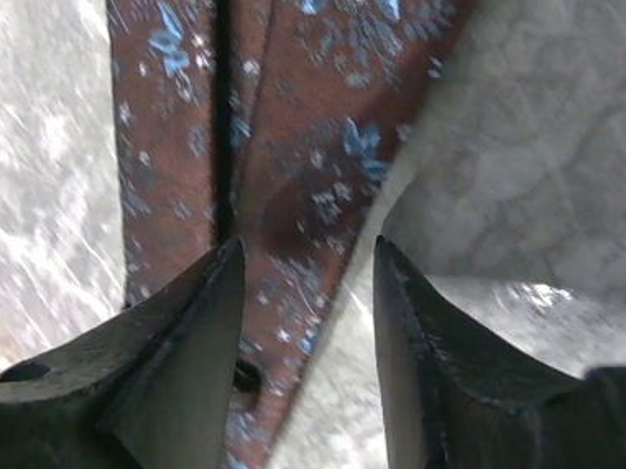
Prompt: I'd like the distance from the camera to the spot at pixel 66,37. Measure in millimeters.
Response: Maybe 171 millimeters.

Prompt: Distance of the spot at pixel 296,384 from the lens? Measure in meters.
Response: That's 0.195 meters.

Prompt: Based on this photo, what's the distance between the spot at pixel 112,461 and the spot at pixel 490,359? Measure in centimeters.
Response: Around 4.6 centimeters, point to point.

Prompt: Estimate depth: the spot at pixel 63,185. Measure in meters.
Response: I'd estimate 0.212 meters.

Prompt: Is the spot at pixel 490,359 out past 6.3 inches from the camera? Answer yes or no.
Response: no

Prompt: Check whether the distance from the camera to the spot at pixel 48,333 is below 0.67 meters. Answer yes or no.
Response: yes

